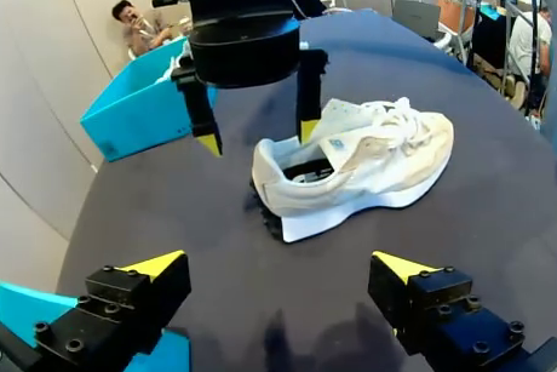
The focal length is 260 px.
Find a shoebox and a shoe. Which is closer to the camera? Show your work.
Shoebox: pixel (136, 115), depth ≈ 47.8 cm
Shoe: pixel (373, 153), depth ≈ 24.8 cm
Depths: 24.8 < 47.8
Closer to the camera: shoe
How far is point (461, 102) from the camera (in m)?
0.405
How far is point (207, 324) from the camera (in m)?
0.246
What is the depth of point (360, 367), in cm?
18.0
